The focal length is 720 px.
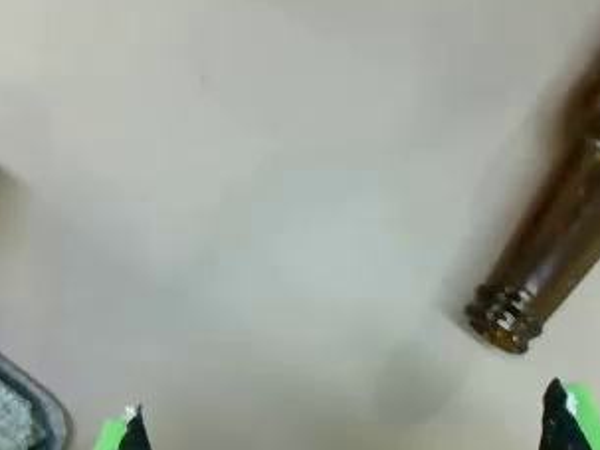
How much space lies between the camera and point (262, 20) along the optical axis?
0.264 m

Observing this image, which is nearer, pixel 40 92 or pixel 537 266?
pixel 537 266

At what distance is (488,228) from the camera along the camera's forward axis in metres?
0.262

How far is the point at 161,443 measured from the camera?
9.48 inches

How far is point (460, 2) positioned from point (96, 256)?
169mm

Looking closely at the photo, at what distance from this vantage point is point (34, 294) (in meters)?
0.243

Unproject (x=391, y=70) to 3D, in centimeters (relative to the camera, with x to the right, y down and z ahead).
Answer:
(3.4, -5.8, 26.6)

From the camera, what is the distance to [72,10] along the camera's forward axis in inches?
10.16

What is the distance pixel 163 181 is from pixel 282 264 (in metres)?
0.051

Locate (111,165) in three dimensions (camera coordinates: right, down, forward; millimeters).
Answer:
(-67, -21, 252)

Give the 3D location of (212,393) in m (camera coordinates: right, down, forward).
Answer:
(-0.030, 0.058, 0.245)

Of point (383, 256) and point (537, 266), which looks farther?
point (383, 256)

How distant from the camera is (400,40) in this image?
268 millimetres

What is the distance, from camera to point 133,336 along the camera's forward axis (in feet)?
0.803

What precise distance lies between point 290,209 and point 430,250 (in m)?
0.053

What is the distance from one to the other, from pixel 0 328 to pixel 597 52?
25.6 centimetres

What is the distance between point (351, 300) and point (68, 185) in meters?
0.109

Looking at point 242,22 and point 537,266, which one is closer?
point 537,266

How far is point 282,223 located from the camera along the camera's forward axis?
25.5cm

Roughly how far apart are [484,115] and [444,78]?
0.068 feet

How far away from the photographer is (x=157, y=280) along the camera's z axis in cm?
24.8
